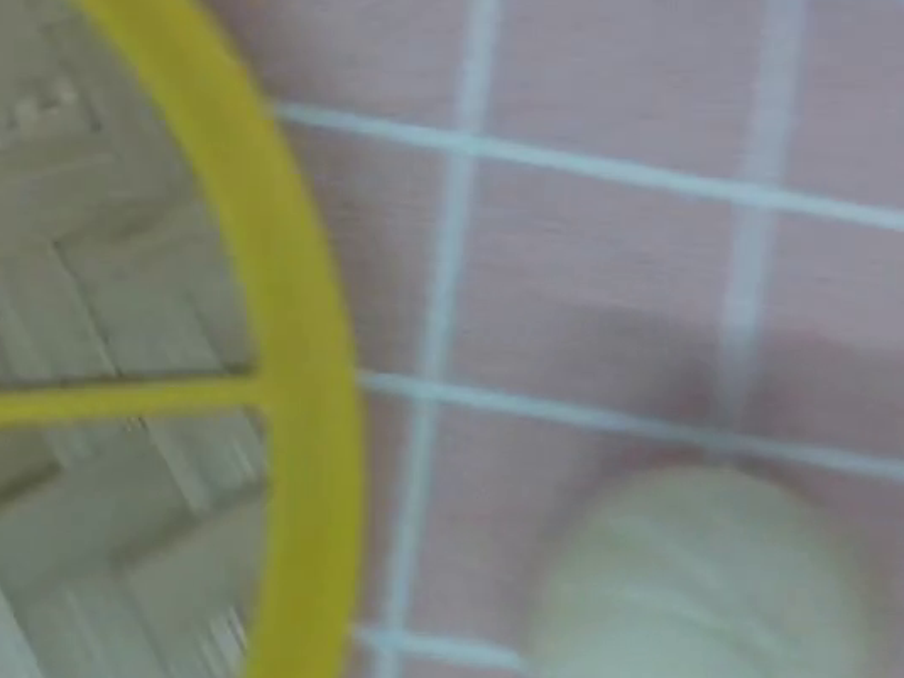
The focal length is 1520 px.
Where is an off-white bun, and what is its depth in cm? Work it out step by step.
Position in the image: (708, 604)
Edges: (533, 622), (873, 671)
Span in the image = sqrt((873 - 533)**2 + (671 - 622)**2) = 344 px
Actual span ~ 4.5 cm
Depth = focal length * actual span / span in the image = 1520 * 4.5 / 344 = 19.9 cm
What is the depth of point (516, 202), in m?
0.234
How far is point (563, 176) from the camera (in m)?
0.234
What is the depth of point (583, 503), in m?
0.230
